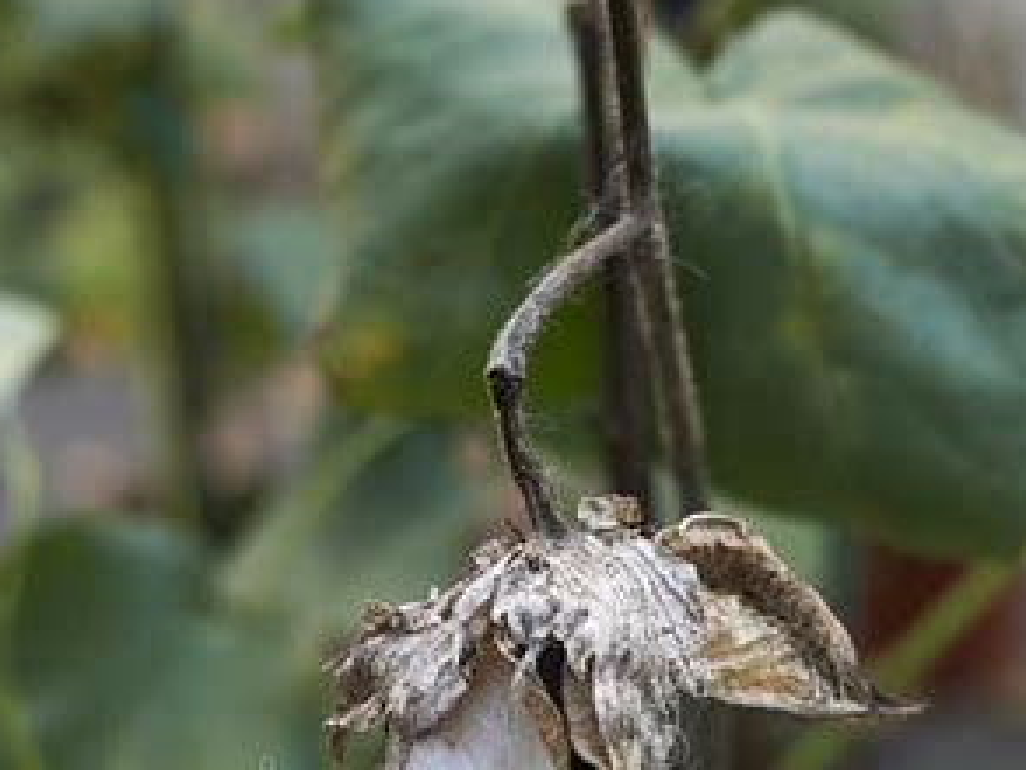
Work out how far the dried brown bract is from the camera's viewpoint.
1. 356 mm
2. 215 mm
1
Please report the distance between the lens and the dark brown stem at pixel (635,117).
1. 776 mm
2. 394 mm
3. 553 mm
2
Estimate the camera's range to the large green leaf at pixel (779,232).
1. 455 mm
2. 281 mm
1
